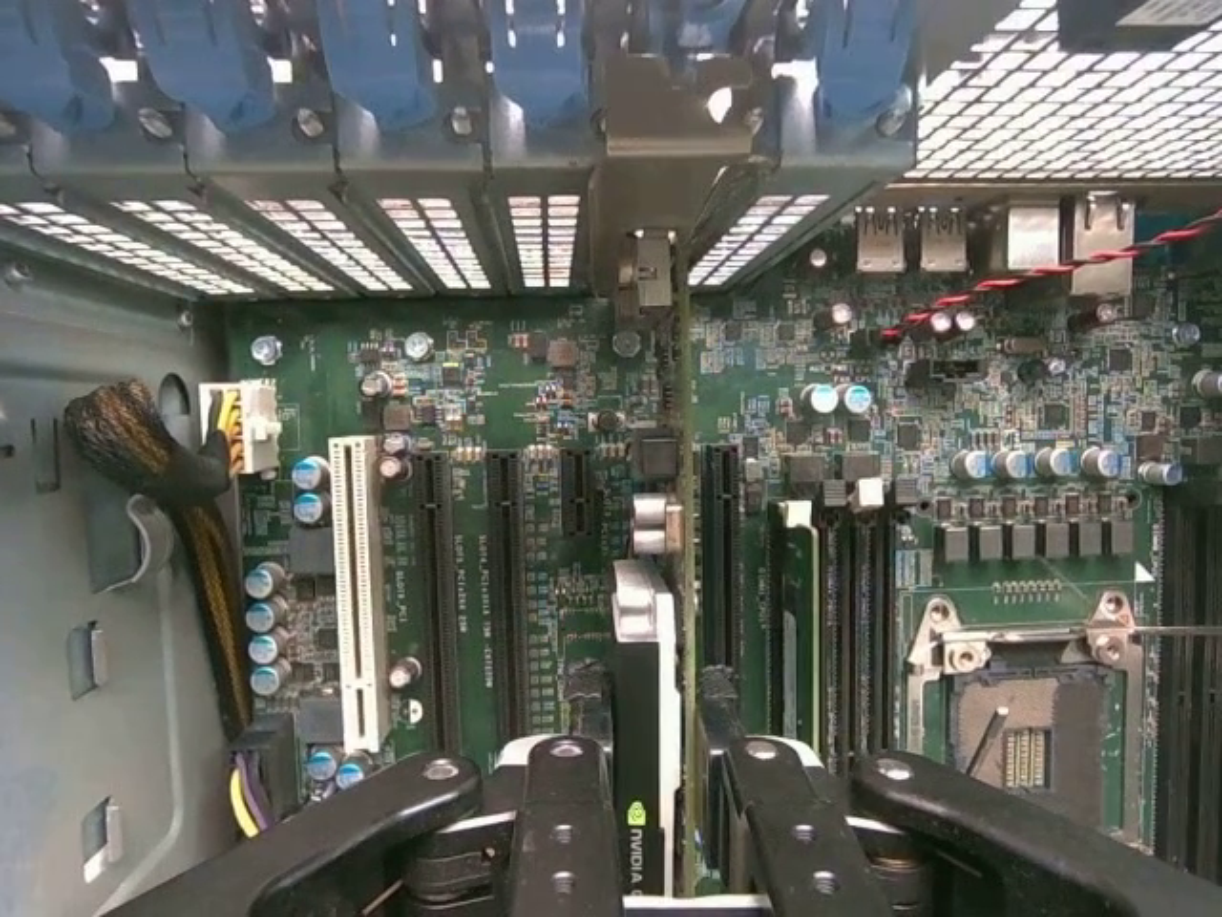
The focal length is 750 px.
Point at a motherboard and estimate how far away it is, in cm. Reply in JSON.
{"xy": [927, 507], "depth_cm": 22.4}
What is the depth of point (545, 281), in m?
0.190
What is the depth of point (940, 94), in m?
0.134
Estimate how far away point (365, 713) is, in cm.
20.4
